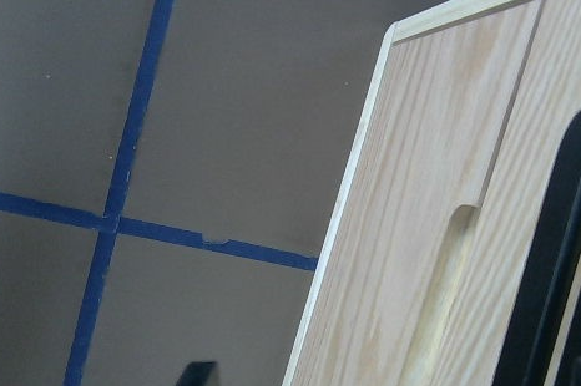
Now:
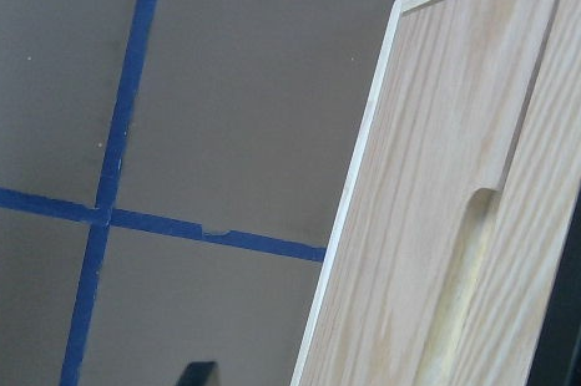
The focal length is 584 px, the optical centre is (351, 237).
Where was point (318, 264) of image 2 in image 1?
[310, 273]
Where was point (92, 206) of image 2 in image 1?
[101, 214]
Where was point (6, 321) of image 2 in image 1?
[17, 321]
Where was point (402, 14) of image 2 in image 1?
[392, 43]
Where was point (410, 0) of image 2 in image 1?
[401, 31]
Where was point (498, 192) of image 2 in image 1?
[477, 208]
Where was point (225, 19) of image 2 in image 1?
[229, 44]
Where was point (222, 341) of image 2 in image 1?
[219, 344]
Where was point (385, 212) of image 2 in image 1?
[375, 225]
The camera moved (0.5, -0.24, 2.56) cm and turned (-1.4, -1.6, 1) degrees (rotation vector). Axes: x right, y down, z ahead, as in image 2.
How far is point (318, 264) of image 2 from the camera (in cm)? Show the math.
Match in image 1: (310, 273)
Lens distortion: small
With the camera's turn undone = (310, 273) rotated by (1.4, 1.6, -1) degrees = (327, 259)
Disparity in x = 327 - 318 = 9 px, too small to triangulate
Depth ~ 36.9 cm
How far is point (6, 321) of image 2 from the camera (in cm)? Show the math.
Match in image 1: (17, 321)
Lens distortion: small
With the camera's turn undone = (17, 321) rotated by (1.4, 1.6, -1) degrees = (41, 311)
Disparity in x = 41 - 6 = 35 px
Pixels from centre = 41 - 351 = -310 px
Depth = (focal length * move right - pixels from centre * move ahead) / disparity = (584 * 0.5 - (-310) * 2.56) / 35 = (292 - (-793.6)) / 35 = 1085.6 / 35 = 31.0 cm
